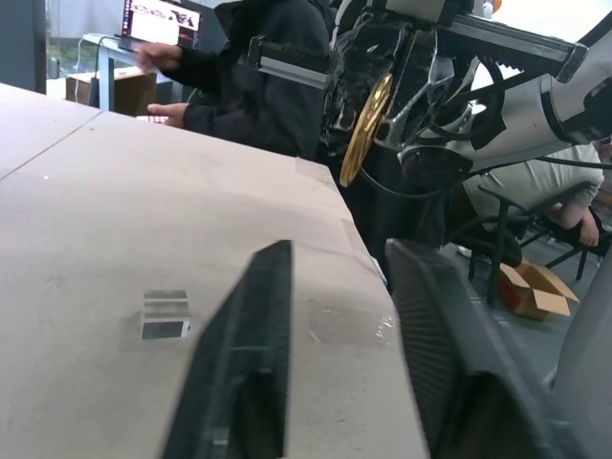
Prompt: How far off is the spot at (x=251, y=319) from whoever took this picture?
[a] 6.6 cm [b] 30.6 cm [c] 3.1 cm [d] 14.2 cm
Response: a

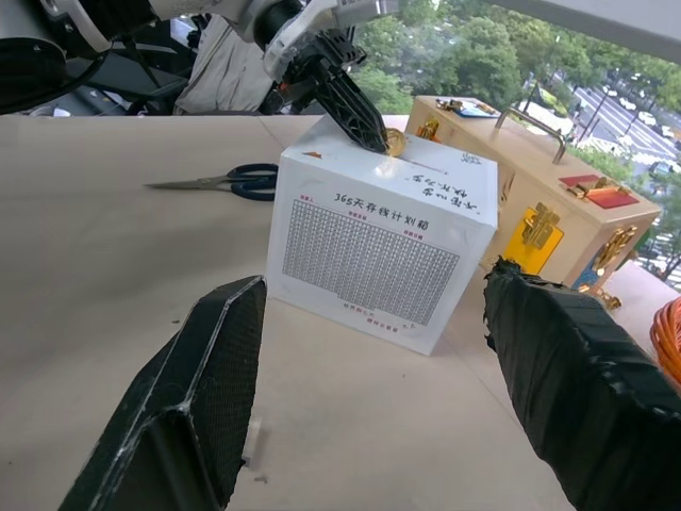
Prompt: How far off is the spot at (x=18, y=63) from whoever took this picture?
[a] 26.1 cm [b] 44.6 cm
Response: a

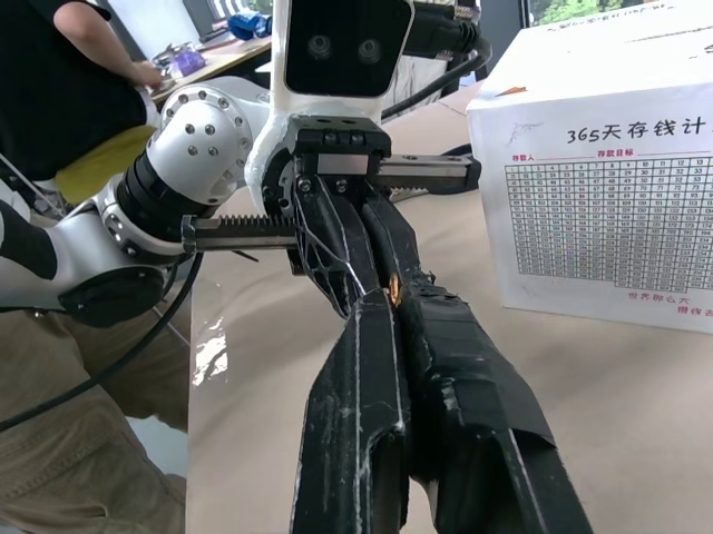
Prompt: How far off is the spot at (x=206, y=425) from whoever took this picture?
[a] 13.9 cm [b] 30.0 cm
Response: b

